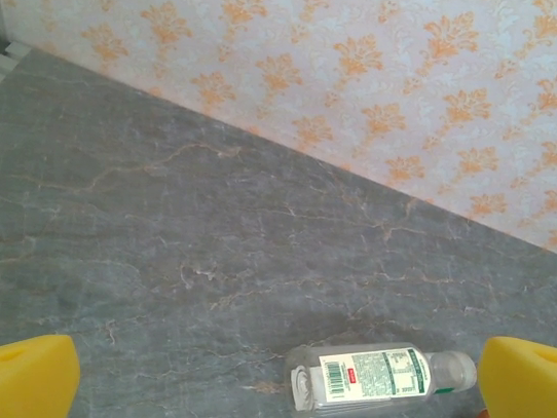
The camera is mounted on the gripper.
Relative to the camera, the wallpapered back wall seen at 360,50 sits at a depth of 0.442 m.
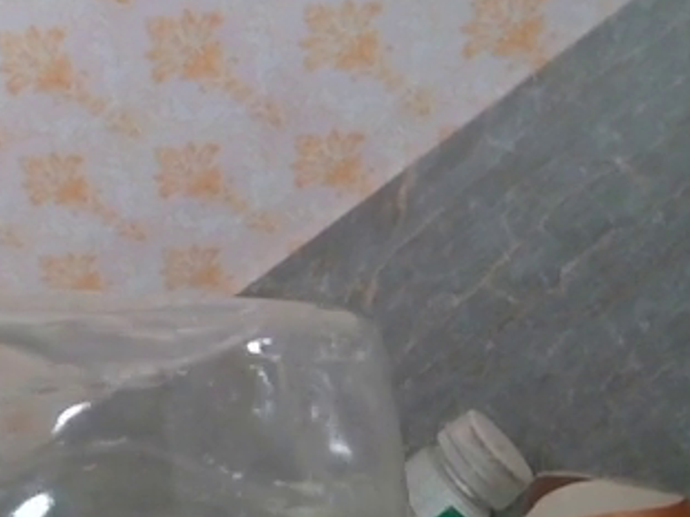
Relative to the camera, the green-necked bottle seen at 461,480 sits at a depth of 0.360 m.
